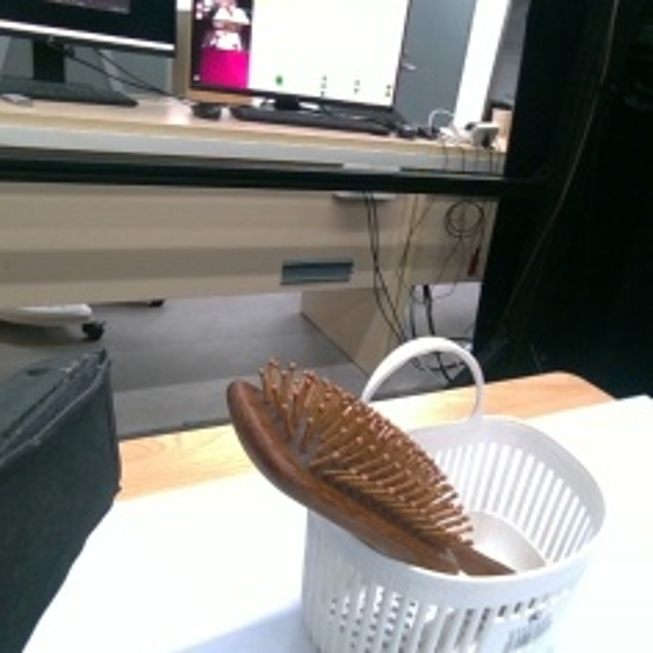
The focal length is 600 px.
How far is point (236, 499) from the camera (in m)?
0.423
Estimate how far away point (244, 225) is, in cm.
148.0
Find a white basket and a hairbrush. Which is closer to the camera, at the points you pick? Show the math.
White basket: at (388, 612), depth ≈ 26.8 cm
Hairbrush: at (327, 449), depth ≈ 22.9 cm
Compare the depths: 22.9 < 26.8
Closer: hairbrush
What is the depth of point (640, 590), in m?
0.394
